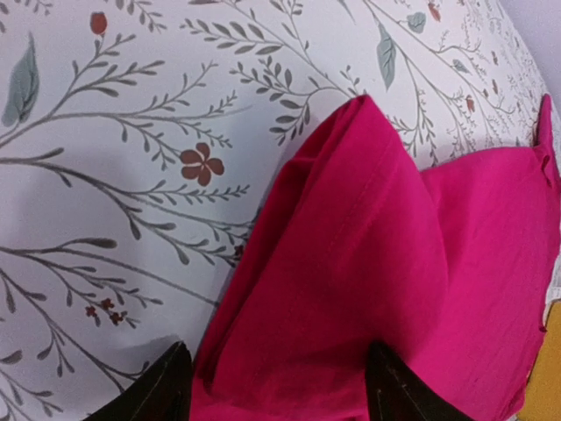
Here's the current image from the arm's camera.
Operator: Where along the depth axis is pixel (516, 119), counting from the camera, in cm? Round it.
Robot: The depth is 24 cm.
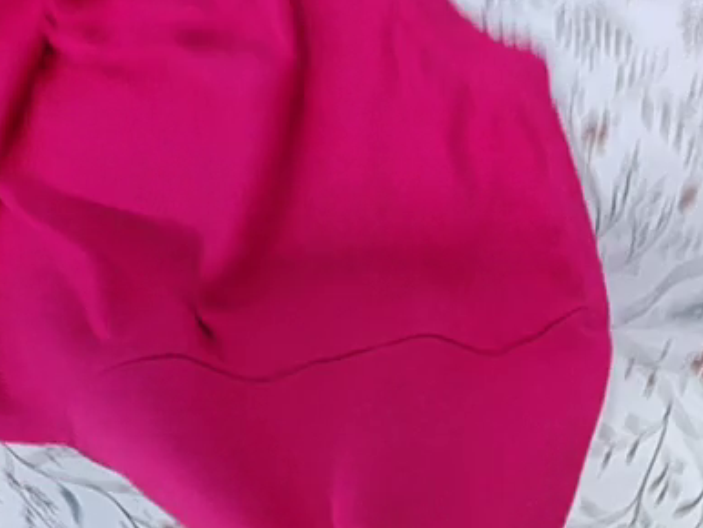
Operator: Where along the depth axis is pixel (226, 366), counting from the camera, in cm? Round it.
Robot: The depth is 27 cm.
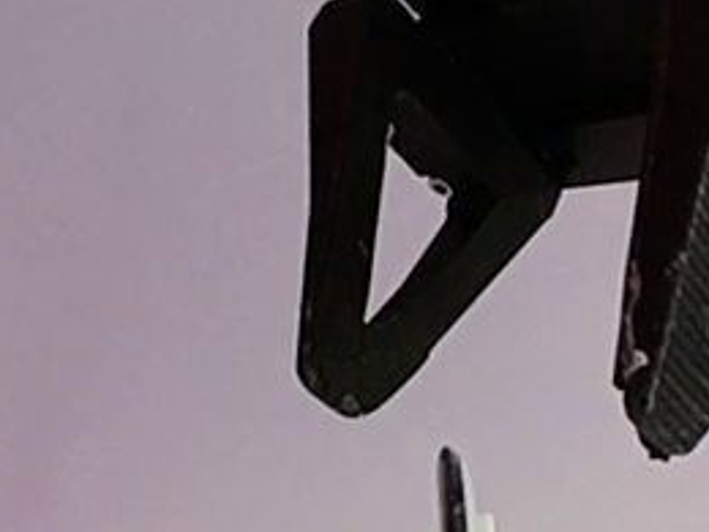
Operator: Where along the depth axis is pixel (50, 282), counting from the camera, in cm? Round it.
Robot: The depth is 64 cm.
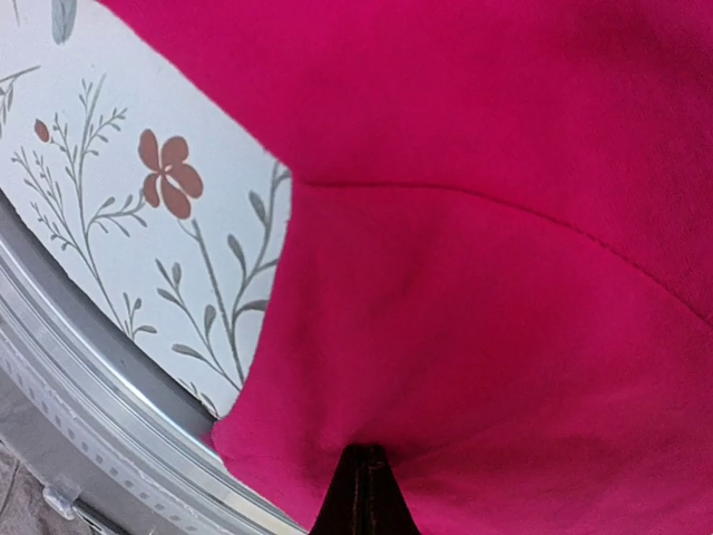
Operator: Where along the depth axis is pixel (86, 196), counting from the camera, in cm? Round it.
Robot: The depth is 8 cm.
